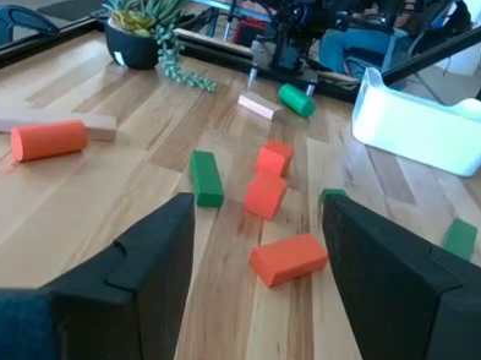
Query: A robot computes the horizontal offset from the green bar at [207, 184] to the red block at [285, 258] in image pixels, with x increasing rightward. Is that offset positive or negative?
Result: positive
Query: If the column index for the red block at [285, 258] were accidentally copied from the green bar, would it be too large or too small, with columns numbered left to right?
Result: too small
